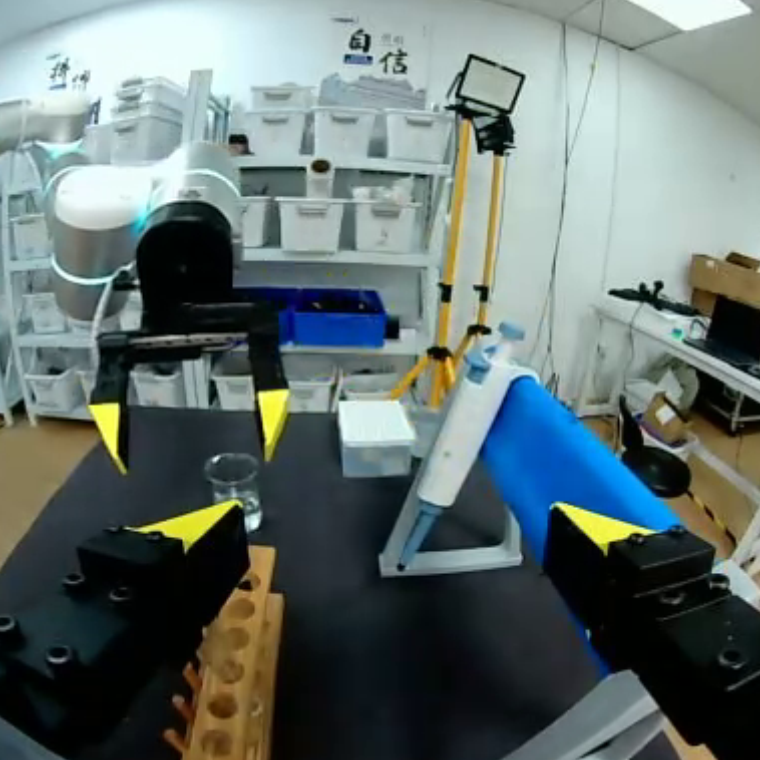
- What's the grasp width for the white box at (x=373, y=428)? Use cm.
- 10.8 centimetres
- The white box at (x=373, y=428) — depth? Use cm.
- 61.6 centimetres
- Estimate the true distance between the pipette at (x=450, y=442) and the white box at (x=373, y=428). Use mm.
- 335 millimetres
